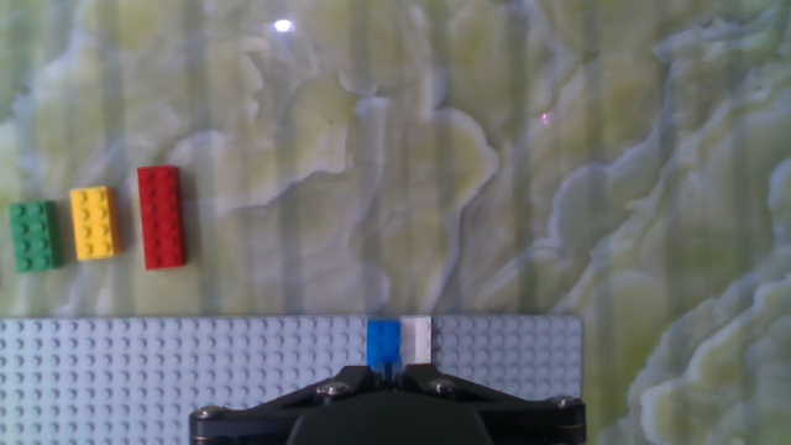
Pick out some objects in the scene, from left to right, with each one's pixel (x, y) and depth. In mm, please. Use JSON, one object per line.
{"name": "green lego brick", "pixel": [35, 230], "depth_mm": 255}
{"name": "yellow lego brick", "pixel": [94, 211], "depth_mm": 258}
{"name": "gray lego baseplate", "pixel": [139, 380], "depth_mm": 267}
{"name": "red lego brick", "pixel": [158, 187], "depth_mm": 261}
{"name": "white lego brick", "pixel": [415, 347], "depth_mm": 278}
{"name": "white lego brick", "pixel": [525, 357], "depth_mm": 286}

